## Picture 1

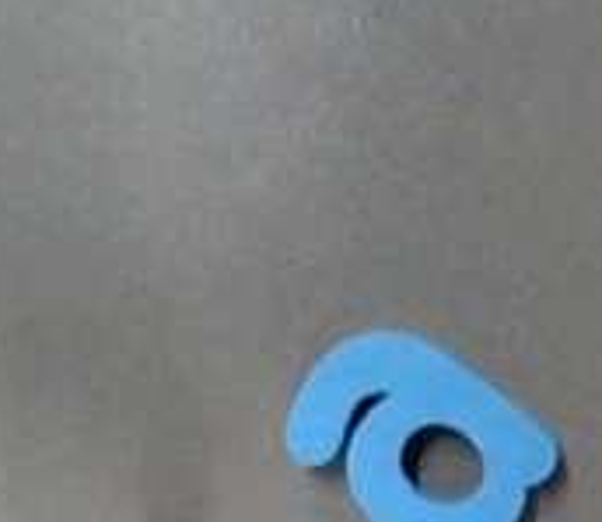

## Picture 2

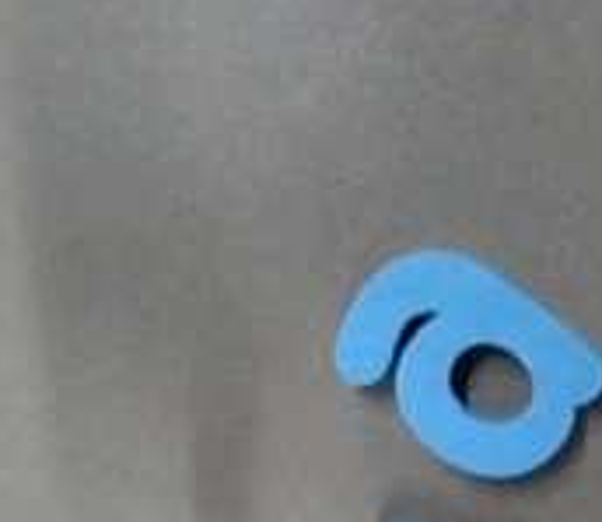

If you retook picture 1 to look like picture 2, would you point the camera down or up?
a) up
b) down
b) down
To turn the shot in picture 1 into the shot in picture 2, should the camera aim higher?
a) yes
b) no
b) no
